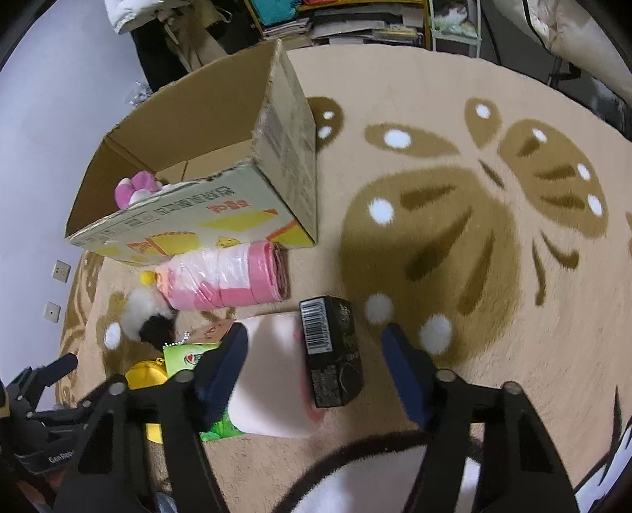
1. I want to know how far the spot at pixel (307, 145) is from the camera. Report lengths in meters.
about 0.195 meters
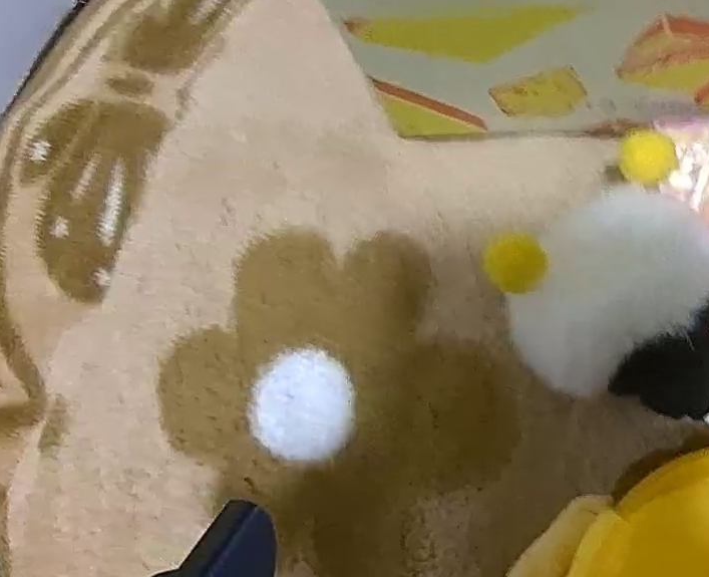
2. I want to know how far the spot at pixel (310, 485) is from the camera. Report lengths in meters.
about 0.179 meters
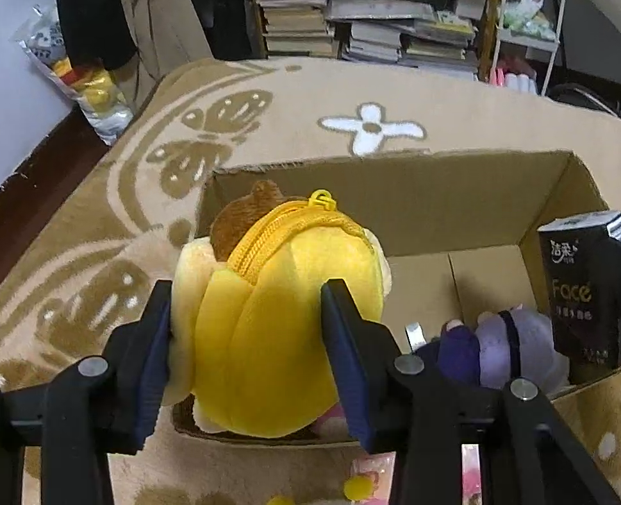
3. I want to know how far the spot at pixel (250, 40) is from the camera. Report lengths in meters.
about 1.049 meters
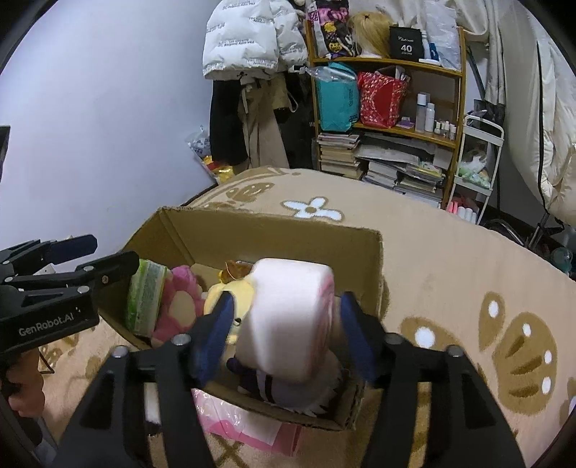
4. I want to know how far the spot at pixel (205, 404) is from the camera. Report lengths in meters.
about 0.151 meters
